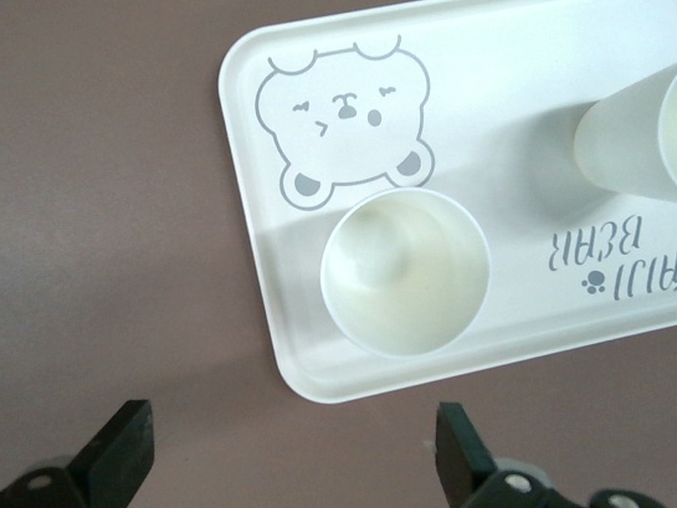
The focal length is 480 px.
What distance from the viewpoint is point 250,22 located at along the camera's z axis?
0.888 feet

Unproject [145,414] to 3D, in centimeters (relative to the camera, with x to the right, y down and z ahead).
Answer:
(-5.9, 4.9, 14.5)

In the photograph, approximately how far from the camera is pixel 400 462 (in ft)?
1.036

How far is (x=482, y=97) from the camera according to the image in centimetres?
29.0

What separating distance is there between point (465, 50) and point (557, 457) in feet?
0.889

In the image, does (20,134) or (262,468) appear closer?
(20,134)

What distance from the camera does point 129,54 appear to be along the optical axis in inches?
10.46

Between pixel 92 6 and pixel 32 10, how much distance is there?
0.106ft

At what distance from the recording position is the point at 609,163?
27.3 cm

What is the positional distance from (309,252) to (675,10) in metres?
0.267

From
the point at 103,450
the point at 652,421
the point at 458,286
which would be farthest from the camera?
the point at 652,421

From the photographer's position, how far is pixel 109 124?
270 millimetres

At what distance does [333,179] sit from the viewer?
286mm

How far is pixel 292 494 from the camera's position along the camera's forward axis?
310 mm

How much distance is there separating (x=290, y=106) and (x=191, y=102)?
0.057 meters

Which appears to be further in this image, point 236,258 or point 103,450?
point 236,258

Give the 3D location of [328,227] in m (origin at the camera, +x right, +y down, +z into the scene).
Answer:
(-0.006, -0.016, 0.289)

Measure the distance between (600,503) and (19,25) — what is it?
331 mm

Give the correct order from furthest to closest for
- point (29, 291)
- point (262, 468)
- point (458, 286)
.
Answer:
point (262, 468) → point (29, 291) → point (458, 286)

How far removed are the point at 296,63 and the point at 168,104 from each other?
7.7 centimetres

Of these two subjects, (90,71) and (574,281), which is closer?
(90,71)

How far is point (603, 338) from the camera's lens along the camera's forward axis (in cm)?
31.4

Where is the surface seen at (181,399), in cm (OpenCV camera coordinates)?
(-9.7, 9.0, 29.5)
